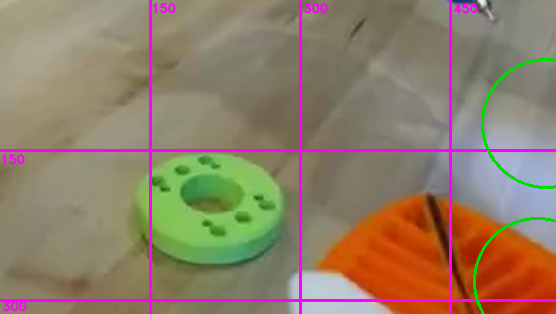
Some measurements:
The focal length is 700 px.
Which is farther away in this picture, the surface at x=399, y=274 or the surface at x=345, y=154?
the surface at x=345, y=154
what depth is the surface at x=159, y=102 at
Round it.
54 cm
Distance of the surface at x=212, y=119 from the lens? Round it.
53 cm
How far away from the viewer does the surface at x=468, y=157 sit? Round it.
52 cm
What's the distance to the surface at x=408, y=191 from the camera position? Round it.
48 cm
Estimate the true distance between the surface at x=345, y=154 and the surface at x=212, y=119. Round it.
10 cm
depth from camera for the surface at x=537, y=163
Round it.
53 cm
